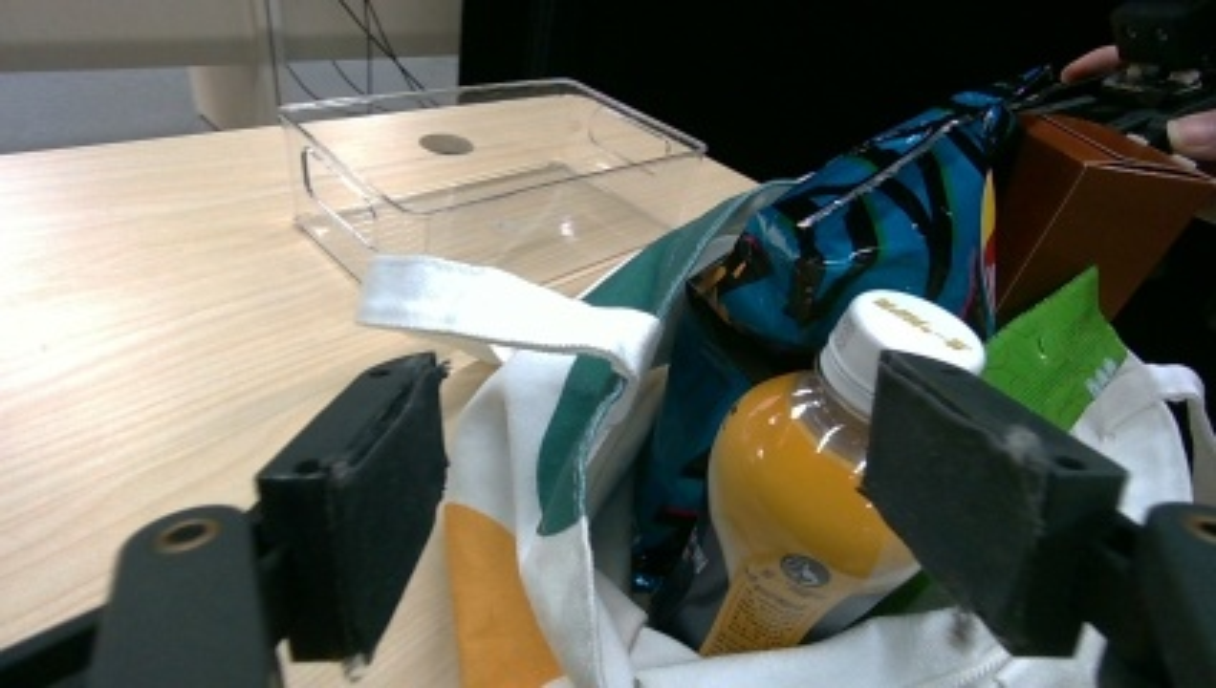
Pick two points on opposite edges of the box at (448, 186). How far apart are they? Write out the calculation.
Actual span ≈ 27.6 cm
Edge pixels: (293, 186), (689, 186)
Span in the image = 689 - 293 = 396 px
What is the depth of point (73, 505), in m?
0.230
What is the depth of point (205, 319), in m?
0.327
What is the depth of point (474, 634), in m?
0.192
